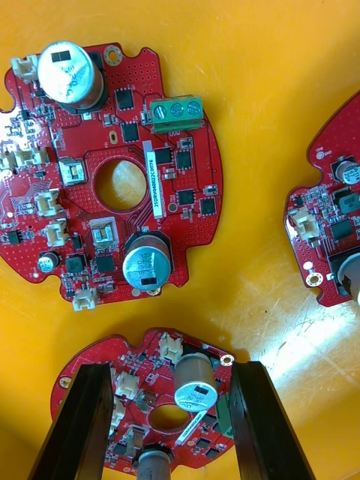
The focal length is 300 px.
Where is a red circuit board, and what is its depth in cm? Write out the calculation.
Position in the image: (45, 122)
Edges: (111, 65), (111, 301)
Apparent span = 301 − 65 = 236 px
Physical span ≈ 8.6 cm
Depth = focal length × physical span / apparent span = 300 × 8.6 / 236 = 10.9 cm
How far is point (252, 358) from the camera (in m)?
0.130
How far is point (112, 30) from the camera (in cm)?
9.9
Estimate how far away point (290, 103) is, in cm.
10.0
